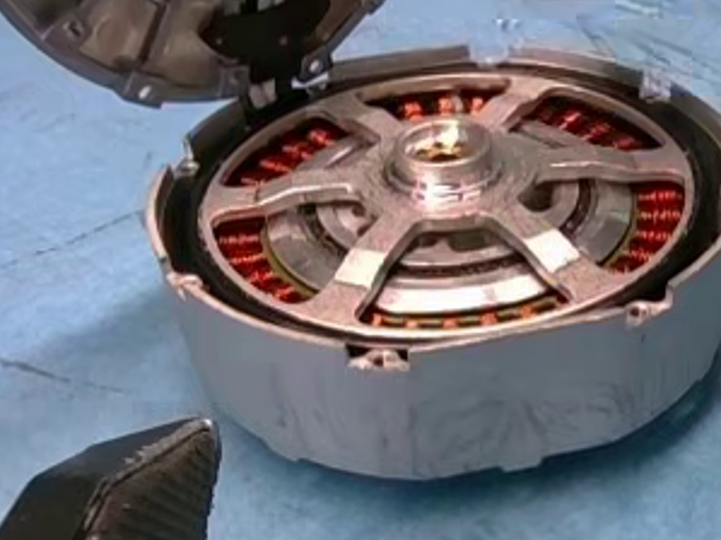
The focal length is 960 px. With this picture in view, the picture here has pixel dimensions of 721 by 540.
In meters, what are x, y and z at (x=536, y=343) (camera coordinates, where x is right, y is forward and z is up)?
(0.023, 0.122, -0.010)

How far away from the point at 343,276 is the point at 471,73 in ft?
0.21

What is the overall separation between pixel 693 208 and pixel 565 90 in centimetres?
4.3

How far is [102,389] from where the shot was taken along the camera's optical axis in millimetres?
175

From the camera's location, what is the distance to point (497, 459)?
134 millimetres

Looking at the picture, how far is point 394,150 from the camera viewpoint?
0.16 m

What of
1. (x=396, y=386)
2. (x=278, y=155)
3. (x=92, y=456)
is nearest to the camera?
(x=92, y=456)

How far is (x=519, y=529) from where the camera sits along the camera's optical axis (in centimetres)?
13.6

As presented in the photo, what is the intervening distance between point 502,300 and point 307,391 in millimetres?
31

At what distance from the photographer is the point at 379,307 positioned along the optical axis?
13.9 cm

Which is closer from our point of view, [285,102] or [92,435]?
[92,435]

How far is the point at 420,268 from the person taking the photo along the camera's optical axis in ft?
0.47

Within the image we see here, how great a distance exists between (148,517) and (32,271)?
136mm

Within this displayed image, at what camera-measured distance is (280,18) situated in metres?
0.18

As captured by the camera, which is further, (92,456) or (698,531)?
(698,531)

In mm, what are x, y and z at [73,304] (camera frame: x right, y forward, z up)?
(-57, 197, -7)

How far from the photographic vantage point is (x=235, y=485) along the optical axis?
0.493 feet
